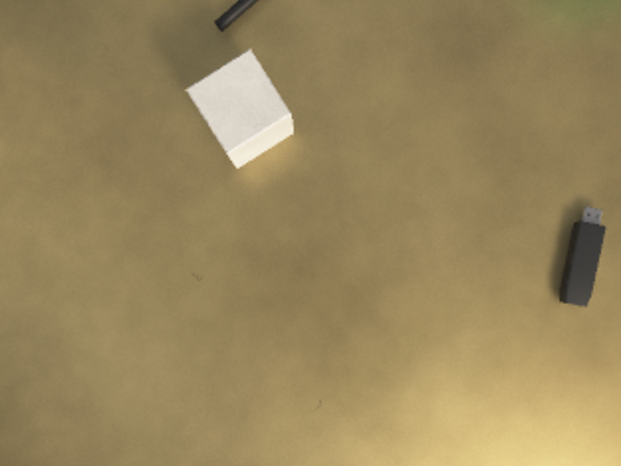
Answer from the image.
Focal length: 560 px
[request] How far does the block near [243, 108] lie from the point of view of this shot? Reply in plain English.
[reply] Depth: 8.7 inches.
[request] Length of the straight line joining the block near [243, 108] and the plug near [582, 258]? Reply in plain English.
[reply] The distance is about 6.1 inches.
[request] How far is the spot at pixel [217, 342] away from the spot at pixel [354, 330]? Reply in plain English.
[reply] Best guess: 2.4 inches.
[request] Tell me how far into the scene the plug near [582, 258] sits, measured from the camera. Reply in plain English.
[reply] Approximately 9.4 inches.
[request] What depth would a depth sensor at the camera report for the spot at pixel [284, 38]? Reply in plain English.
[reply] It's about 10.0 inches away.
